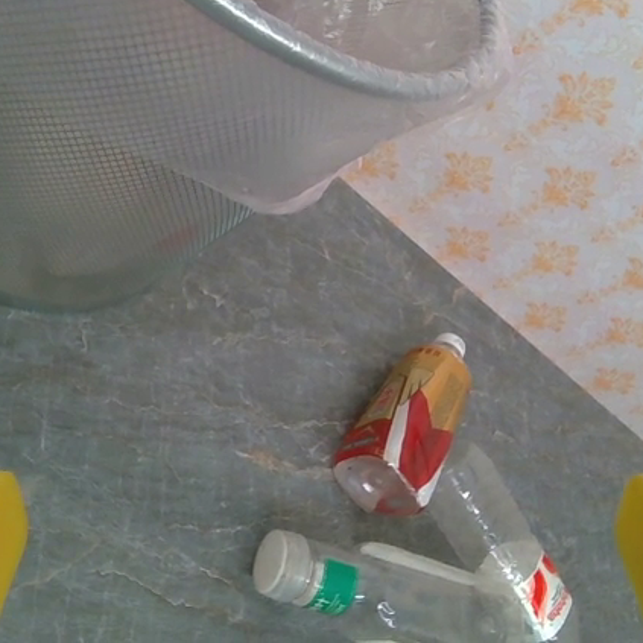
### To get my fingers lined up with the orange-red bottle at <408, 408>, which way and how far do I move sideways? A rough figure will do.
Right 7 cm

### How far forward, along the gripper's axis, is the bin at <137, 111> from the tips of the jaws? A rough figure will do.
14 cm

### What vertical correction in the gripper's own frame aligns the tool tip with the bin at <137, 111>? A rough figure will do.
Up 4 cm

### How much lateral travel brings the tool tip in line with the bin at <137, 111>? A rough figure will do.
Left 6 cm

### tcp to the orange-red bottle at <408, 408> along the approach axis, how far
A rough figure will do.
30 cm

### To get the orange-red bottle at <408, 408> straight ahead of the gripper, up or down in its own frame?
Down

